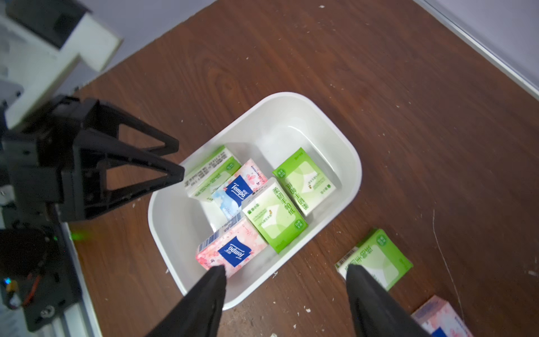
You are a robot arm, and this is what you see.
Q: Estimate how far from the lens the box seen at 268,207 is.
A: 23.6 centimetres
Q: Figure out whether the box seen at 268,207 lies left or right of the hand.
A: left
Q: Say whether the green packet seen at 375,253 is less than 30 centimetres from the pincer tips.
A: yes
